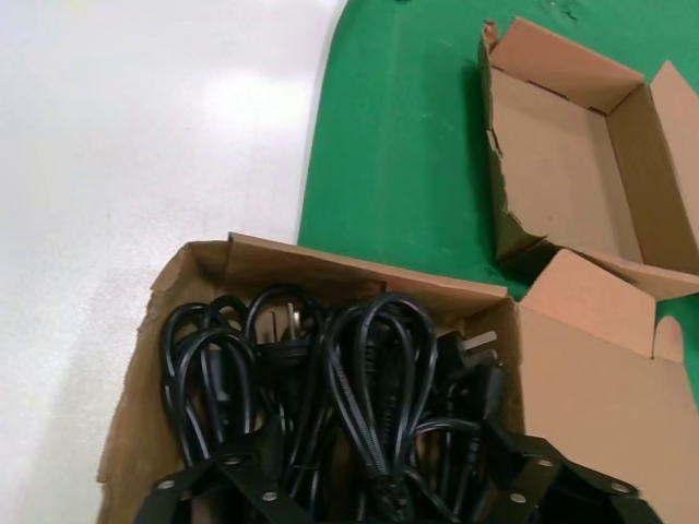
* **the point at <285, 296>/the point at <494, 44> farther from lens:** the point at <494, 44>
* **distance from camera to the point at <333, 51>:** 38 centimeters
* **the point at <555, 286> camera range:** 29 centimeters
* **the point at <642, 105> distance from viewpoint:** 46 centimeters
